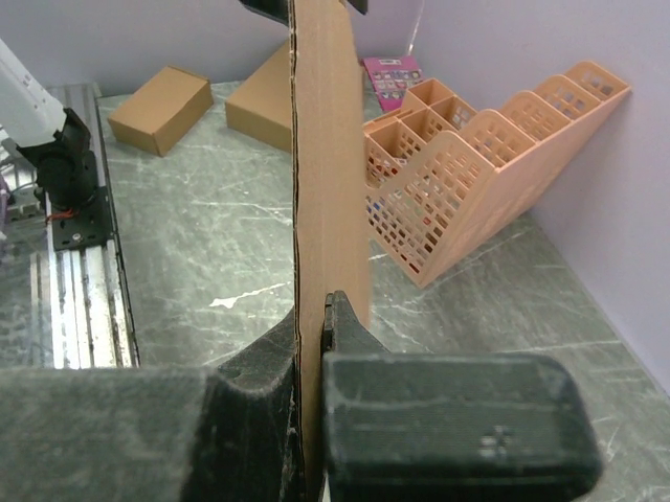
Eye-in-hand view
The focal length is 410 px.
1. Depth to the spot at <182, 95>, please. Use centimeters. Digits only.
76.3
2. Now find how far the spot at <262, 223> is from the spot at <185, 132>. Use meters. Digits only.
0.256
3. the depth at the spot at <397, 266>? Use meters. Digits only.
0.685
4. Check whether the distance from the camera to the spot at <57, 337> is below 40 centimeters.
No
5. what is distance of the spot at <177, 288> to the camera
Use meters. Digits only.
0.606
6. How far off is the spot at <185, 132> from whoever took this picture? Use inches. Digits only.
30.6
